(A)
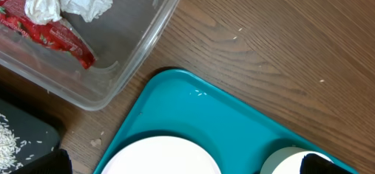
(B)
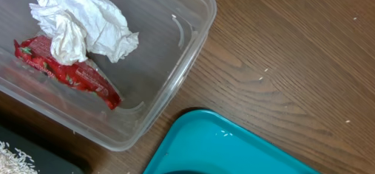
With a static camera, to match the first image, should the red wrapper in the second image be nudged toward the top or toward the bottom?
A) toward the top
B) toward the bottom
A

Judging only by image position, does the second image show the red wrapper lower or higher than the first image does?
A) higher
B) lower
B

